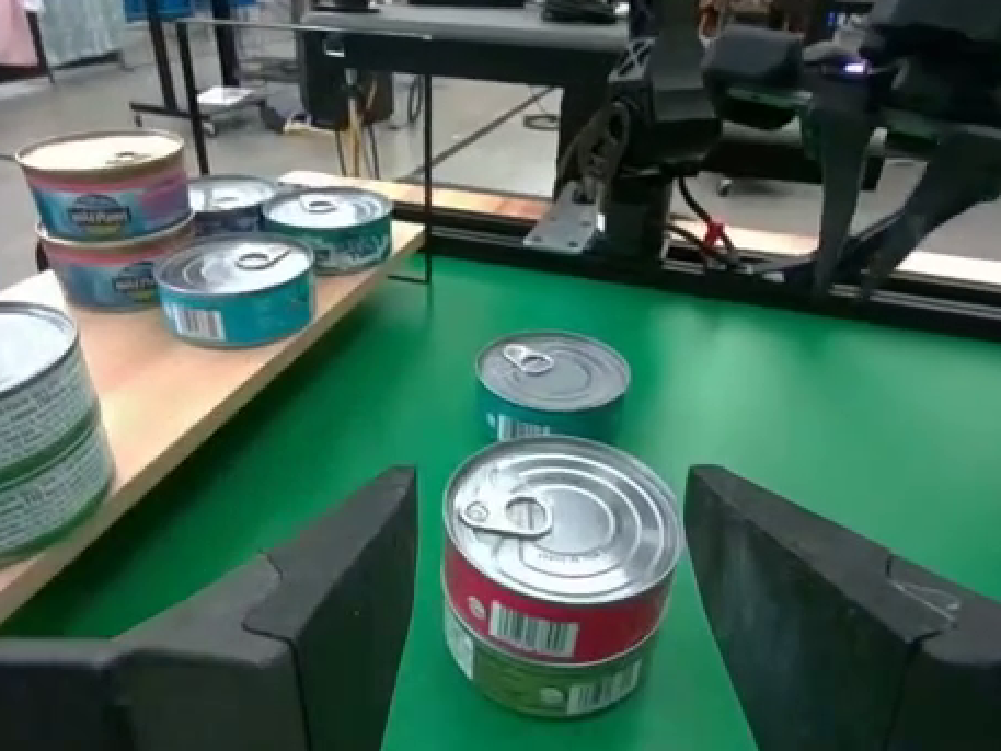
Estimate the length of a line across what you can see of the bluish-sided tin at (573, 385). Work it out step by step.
True size ≈ 7.9 cm
Edges: (480, 384), (627, 387)
Size in pixels = sqrt((627 - 480)^2 + (387 - 384)^2) = 147 px
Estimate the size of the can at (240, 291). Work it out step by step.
True size ≈ 7.9 cm
Edges: (159, 297), (312, 286)
Size in pixels = sqrt((312 - 159)^2 + (297 - 286)^2) = 153 px
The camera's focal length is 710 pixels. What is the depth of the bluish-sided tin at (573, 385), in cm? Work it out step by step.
Distance = focal length * true size / size in pixels = 710 * 7.9 / 147 = 38.2 cm
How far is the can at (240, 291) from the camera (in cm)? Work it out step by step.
Distance = focal length * true size / size in pixels = 710 * 7.9 / 153 = 36.7 cm
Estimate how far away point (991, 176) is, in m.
0.305
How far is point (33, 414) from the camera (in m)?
0.233
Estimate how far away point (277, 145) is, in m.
3.953
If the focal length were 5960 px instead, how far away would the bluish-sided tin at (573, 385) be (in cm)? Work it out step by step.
Distance = focal length * true size / size in pixels = 5960 * 7.9 / 147 = 320.3 cm
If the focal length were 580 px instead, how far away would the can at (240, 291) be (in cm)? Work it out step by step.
Distance = focal length * true size / size in pixels = 580 * 7.9 / 153 = 29.9 cm
